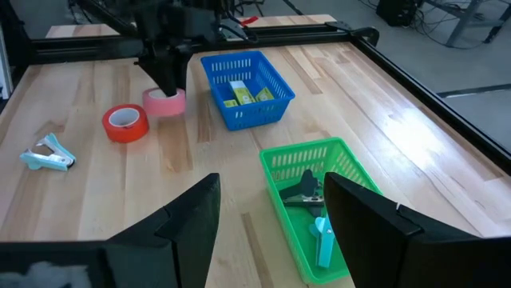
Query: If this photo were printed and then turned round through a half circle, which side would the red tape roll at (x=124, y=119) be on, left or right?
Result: Right.
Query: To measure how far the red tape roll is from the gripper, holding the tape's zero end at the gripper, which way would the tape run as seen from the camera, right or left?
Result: Left.
